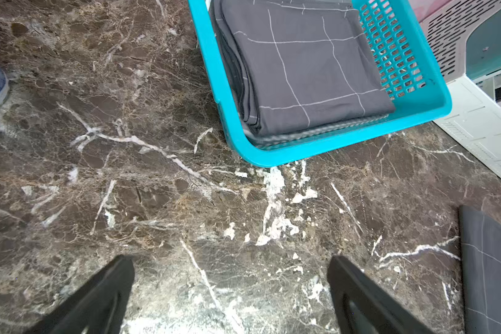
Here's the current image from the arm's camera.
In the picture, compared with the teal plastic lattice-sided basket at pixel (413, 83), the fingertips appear lower.
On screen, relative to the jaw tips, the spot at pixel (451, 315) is lower.
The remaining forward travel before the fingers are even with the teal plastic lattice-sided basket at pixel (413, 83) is 25.2 centimetres.
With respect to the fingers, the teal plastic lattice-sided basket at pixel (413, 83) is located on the right.
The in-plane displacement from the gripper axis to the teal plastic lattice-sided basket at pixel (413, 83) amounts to 27.2 centimetres right and 3.0 centimetres up.
